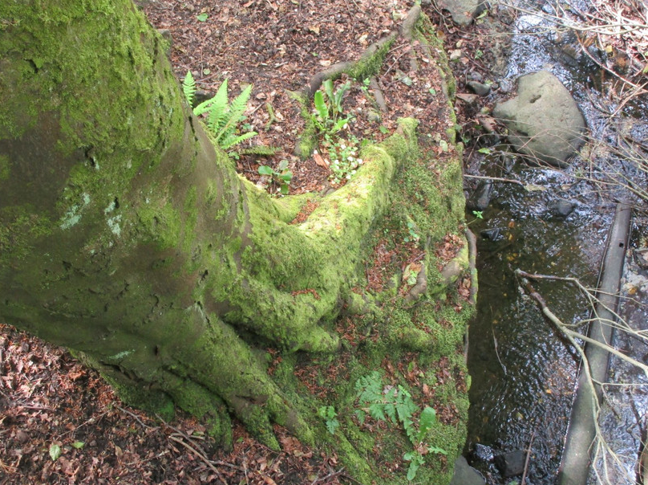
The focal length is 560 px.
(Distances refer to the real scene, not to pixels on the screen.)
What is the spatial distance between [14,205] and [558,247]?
6128 mm

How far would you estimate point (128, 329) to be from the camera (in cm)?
214

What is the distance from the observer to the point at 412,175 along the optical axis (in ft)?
16.9

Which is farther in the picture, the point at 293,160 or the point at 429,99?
the point at 429,99

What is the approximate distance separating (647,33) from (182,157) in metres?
7.64

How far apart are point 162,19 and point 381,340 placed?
379cm

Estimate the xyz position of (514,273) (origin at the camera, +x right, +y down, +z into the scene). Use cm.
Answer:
(210, 33, 630)

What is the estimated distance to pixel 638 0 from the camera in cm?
777

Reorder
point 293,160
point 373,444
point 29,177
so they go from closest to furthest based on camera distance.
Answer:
point 29,177
point 373,444
point 293,160

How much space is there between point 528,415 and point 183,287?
439 cm

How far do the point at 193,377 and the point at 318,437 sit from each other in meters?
1.09

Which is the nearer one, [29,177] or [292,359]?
[29,177]

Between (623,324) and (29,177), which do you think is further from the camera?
(623,324)

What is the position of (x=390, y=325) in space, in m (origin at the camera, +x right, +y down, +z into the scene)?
(0.49, 0.61, 4.21)

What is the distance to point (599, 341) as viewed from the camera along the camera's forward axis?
5.82 meters

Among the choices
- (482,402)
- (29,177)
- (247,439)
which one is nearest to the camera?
(29,177)

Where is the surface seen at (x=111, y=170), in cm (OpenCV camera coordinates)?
(-63, -21, 160)

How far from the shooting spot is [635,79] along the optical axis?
24.5 feet

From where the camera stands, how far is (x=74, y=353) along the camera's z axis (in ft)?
9.30

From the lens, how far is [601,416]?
561 cm

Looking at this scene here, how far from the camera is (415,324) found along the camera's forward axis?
14.7 ft

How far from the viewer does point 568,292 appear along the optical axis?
6.20 meters

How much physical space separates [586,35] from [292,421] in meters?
7.08
